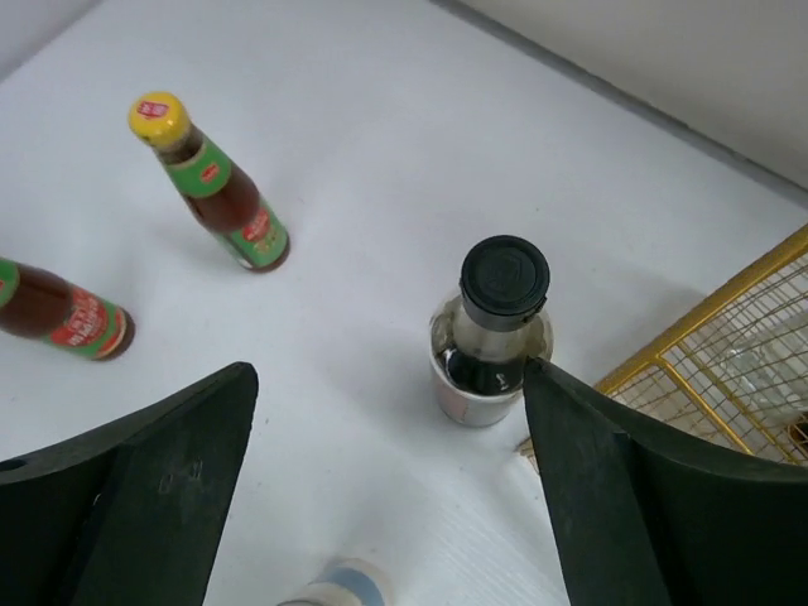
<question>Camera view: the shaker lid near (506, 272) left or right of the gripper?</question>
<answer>right</answer>
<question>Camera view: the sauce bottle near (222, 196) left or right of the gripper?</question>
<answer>left</answer>
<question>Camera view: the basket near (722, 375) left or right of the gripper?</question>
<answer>right</answer>
